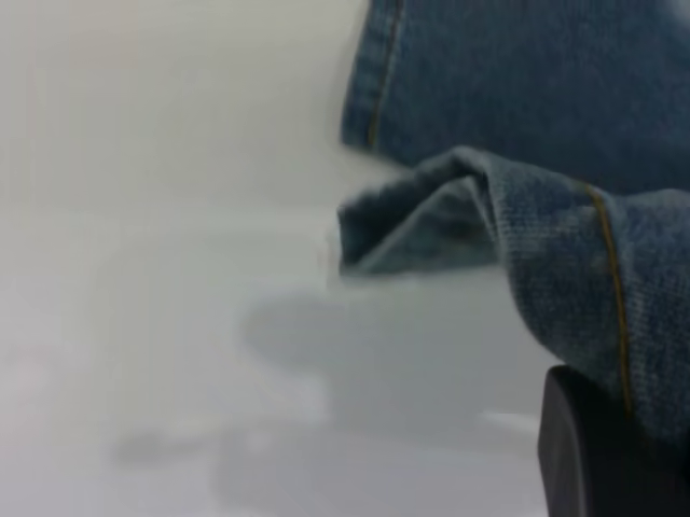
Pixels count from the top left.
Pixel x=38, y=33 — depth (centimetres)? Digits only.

28.2

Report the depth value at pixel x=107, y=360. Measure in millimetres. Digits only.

254

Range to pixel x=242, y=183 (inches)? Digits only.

10.8

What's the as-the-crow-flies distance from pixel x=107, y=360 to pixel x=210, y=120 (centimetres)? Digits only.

10.7

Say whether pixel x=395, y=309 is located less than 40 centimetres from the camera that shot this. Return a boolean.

true

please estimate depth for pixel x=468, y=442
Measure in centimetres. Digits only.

25.9

